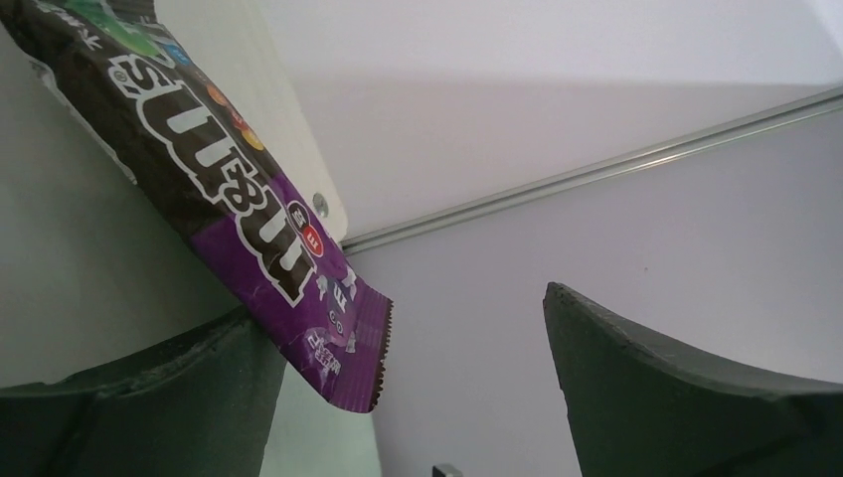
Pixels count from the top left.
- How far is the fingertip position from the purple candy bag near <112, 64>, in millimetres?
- 104 millimetres
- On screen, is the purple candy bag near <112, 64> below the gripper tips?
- no
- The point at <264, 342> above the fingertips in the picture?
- no
